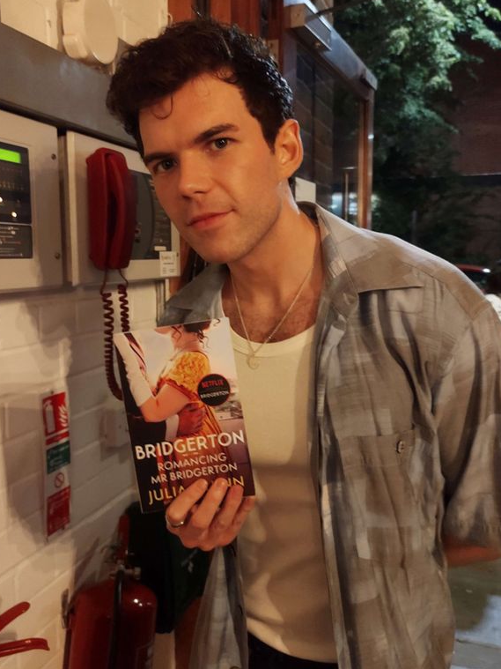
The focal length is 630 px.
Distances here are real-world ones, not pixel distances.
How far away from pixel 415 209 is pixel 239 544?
903 cm

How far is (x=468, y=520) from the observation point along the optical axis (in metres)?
1.16

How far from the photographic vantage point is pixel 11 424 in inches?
50.7

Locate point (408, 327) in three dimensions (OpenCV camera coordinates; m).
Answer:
(0.28, -0.01, 1.11)

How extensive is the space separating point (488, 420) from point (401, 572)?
322mm

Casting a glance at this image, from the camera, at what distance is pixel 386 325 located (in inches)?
44.3

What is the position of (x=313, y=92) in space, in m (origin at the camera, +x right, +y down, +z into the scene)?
(0.28, -1.05, 2.72)

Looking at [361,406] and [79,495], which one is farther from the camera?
[79,495]

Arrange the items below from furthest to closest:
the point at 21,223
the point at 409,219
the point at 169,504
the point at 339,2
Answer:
1. the point at 409,219
2. the point at 339,2
3. the point at 21,223
4. the point at 169,504

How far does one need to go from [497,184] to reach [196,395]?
10.8m

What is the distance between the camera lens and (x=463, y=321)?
1.09 m

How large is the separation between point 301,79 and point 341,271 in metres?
1.55

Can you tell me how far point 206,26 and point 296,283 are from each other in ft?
1.72

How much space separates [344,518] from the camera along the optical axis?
1.13 meters

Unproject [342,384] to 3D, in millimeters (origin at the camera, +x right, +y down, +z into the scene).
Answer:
(165, 90, 1132)

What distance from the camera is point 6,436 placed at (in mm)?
1278

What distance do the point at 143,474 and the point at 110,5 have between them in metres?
1.20

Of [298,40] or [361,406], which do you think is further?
[298,40]

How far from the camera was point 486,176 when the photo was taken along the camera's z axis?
35.1 feet

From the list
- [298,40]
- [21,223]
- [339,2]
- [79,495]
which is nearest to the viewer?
[21,223]

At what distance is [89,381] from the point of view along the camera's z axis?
1.56 meters

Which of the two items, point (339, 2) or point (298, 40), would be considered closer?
point (298, 40)

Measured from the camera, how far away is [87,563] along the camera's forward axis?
1.59 meters
